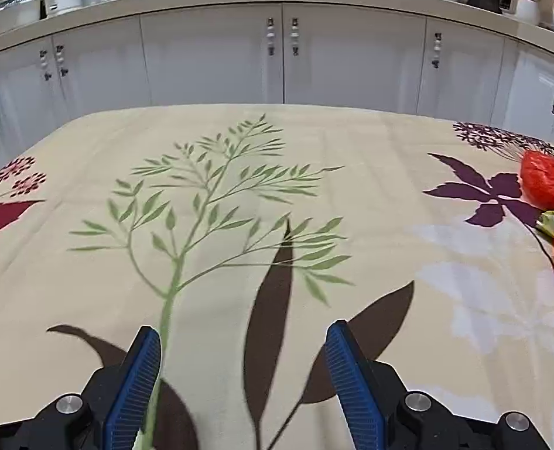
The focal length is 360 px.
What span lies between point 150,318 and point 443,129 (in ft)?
1.249

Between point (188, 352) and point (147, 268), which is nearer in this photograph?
point (188, 352)

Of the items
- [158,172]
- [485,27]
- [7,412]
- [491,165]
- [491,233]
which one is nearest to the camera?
[7,412]

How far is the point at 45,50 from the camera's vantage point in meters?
0.964

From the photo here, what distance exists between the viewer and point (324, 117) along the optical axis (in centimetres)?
40.1

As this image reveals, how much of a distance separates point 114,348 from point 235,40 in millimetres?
1048

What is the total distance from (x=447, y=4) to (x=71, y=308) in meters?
1.192

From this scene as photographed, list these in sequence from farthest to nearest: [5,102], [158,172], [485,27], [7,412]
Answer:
1. [5,102]
2. [485,27]
3. [158,172]
4. [7,412]

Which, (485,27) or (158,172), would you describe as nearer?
(158,172)

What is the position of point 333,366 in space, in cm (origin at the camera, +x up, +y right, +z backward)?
(-4.6, 1.9, -11.0)

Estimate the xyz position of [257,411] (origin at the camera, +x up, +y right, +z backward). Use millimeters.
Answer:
(-77, -7, -134)

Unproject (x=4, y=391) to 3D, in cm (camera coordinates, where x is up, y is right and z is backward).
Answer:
(-8.2, -13.3, -12.5)

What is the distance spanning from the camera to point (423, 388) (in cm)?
14.2

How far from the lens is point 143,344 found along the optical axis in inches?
3.98

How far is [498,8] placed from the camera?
1057 mm

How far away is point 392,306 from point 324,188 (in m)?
0.119

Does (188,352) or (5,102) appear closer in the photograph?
(188,352)

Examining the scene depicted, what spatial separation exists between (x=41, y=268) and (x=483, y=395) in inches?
10.44

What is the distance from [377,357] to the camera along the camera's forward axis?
15.6 centimetres

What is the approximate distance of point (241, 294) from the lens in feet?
0.614

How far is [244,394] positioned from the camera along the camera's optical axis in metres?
0.141

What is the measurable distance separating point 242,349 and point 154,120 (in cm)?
33.9

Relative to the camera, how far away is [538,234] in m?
0.234
